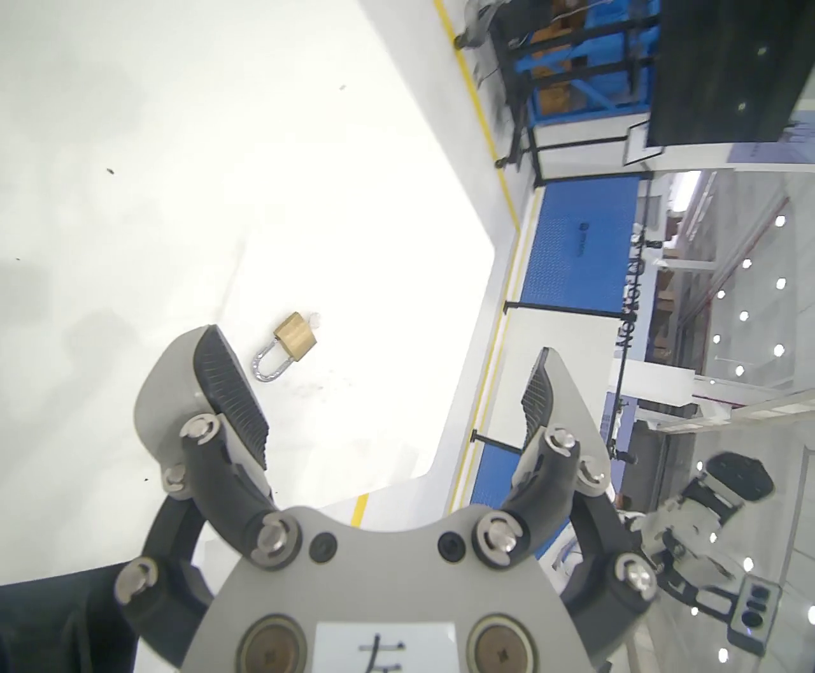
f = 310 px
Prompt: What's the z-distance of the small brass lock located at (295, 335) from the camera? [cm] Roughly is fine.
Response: 32 centimetres.

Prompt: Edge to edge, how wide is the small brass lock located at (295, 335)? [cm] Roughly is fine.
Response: 4 centimetres.

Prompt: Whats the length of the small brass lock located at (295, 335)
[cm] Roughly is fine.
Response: 10 centimetres.

